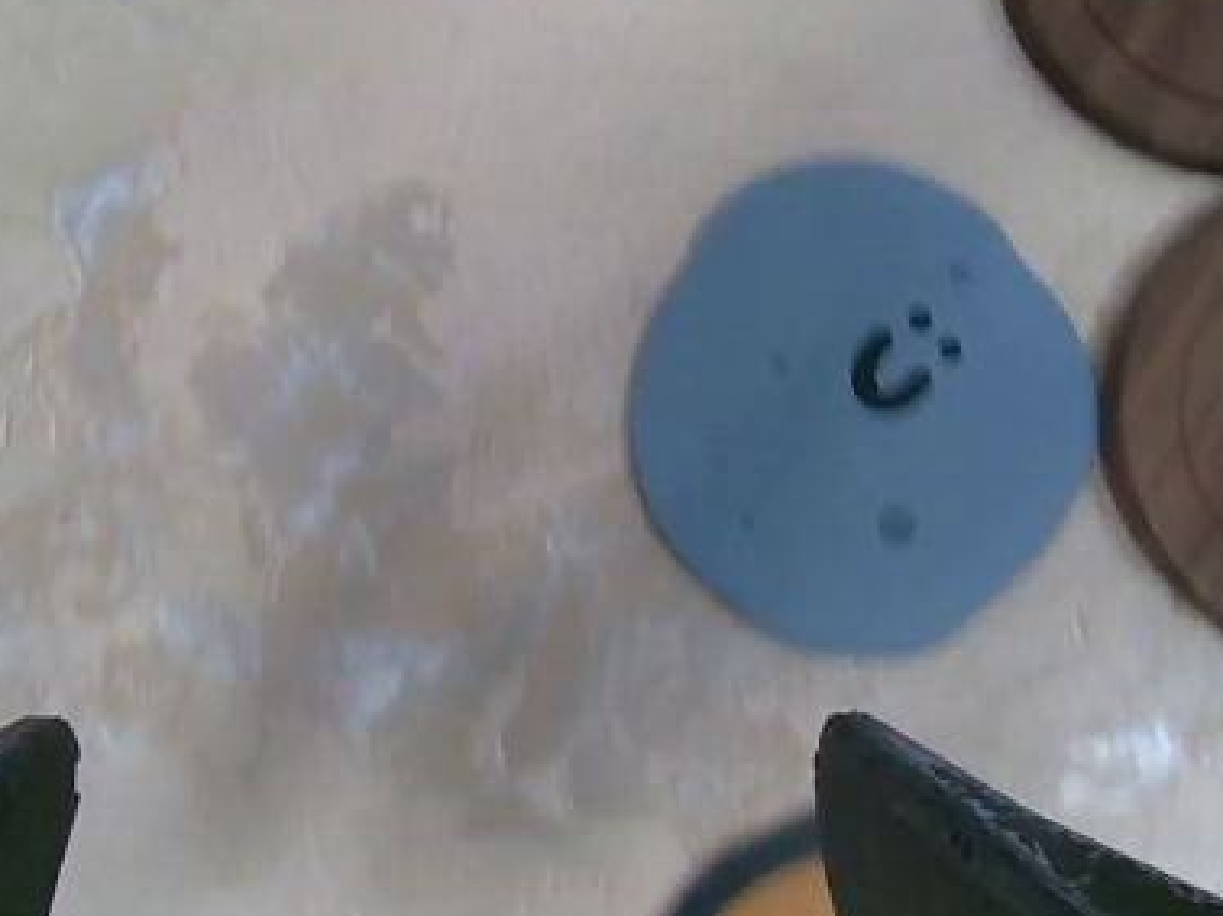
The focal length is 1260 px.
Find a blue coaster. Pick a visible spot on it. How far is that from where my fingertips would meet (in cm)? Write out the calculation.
Where the fingertips would meet: at (441, 747), depth: about 14.8 cm
Blue coaster: at (865, 396), depth: about 22.7 cm
Ahead = object depth - fingertip depth = 22.7 - 14.8 = 7.9 cm
Right of the fingertips: about 7.2 cm
Down from the fingertips: about -5.0 cm
Distance = sqrt(ahead^2 + right^2 + down^2) = sqrt(7.9^2 + 7.2^2 + (-5.0)^2) = 11.8 cm
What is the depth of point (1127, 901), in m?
0.089
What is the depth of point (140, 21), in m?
0.236
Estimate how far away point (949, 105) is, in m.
0.233
